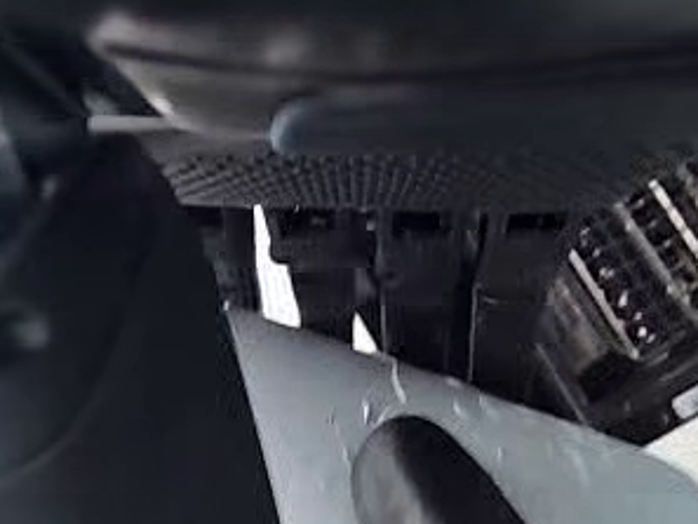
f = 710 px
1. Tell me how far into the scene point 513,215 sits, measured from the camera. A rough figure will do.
Approximately 4 inches.
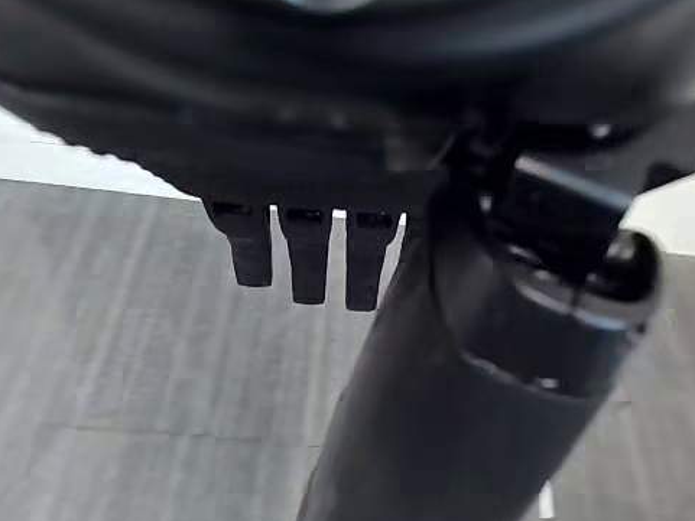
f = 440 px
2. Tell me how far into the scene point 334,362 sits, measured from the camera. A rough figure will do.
Approximately 28 inches.
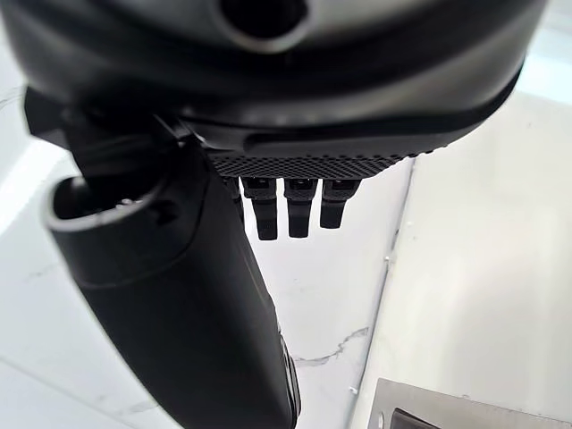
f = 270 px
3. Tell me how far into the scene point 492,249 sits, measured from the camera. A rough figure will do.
Approximately 13 inches.
